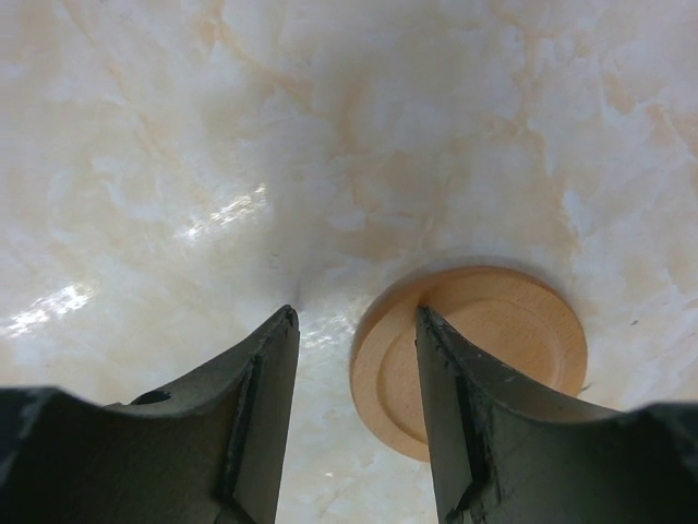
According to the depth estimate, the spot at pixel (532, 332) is 6.2 inches from the camera.
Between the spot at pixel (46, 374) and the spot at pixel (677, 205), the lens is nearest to the spot at pixel (677, 205).
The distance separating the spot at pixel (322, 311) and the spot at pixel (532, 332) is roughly 3.1 inches.
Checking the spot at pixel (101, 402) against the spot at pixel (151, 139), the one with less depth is the spot at pixel (151, 139).
